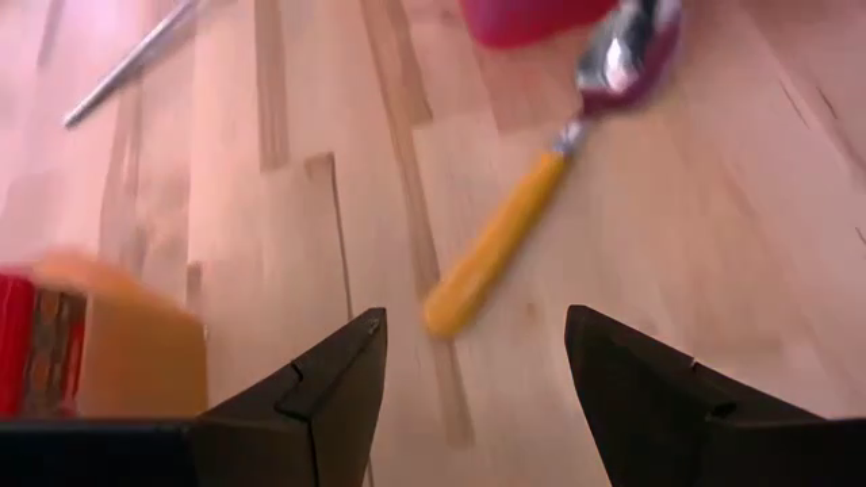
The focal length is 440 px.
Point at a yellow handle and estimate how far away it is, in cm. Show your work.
Position in the image: (455, 299)
Endpoints: (431, 330), (565, 165)
Span in pixels = sqrt((565 - 431)^2 + (330 - 165)^2) = 213 px
True span: about 9.7 cm
Distance = focal length * true span / span in pixels = 440 * 9.7 / 213 = 20.0 cm
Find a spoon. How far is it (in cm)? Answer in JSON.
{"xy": [627, 58], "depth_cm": 19.6}
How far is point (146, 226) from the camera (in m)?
0.245
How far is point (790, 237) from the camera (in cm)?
17.5
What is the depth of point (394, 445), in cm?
17.7
